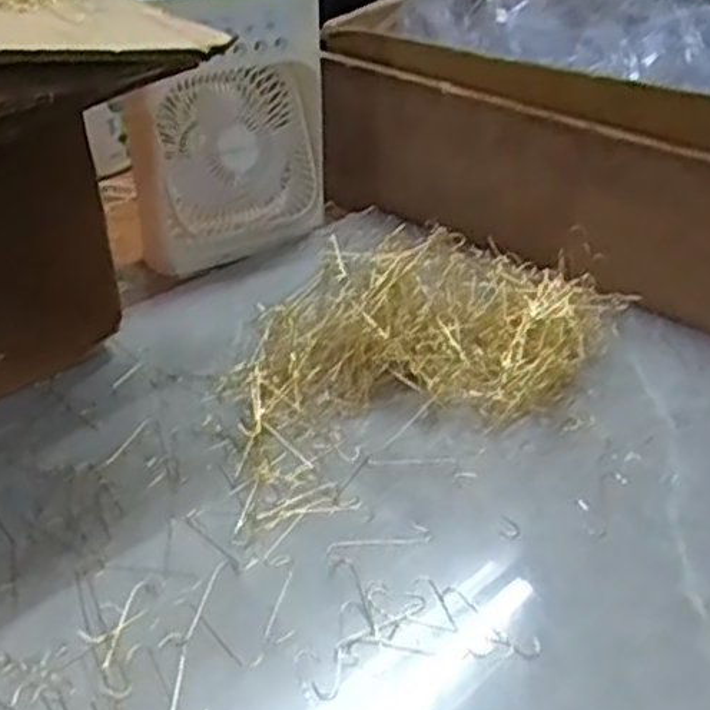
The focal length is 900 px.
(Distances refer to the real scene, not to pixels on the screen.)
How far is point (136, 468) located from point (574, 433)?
0.310 m

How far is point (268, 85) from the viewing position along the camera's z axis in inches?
34.32

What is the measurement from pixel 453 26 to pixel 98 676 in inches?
32.78

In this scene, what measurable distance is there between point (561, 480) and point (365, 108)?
0.518m

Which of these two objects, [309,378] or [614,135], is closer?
[309,378]

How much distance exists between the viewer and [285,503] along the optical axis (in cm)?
57.6

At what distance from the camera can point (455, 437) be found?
63.5cm

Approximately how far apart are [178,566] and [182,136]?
49.1 centimetres

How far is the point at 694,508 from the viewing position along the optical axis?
0.575 meters

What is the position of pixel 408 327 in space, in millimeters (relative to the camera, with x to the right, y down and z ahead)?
(41, -21, 694)

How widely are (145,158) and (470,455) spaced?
1.442 feet

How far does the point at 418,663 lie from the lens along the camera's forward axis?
0.469 m

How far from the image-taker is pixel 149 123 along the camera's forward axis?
0.815 meters

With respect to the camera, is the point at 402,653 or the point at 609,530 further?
the point at 609,530

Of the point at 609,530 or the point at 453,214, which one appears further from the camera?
the point at 453,214

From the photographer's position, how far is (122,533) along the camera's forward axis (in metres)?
0.553

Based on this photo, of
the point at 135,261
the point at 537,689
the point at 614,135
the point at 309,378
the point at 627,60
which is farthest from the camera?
the point at 135,261

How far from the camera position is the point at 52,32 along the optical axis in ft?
1.726

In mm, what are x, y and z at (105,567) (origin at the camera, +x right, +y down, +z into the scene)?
(-148, 126, 530)

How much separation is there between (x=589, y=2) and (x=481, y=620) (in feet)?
2.448

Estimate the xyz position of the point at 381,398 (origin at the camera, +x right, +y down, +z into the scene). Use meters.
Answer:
(0.020, 0.033, 0.671)

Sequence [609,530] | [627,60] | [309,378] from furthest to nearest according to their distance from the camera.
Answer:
[627,60] → [309,378] → [609,530]

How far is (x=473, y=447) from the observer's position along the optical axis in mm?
624
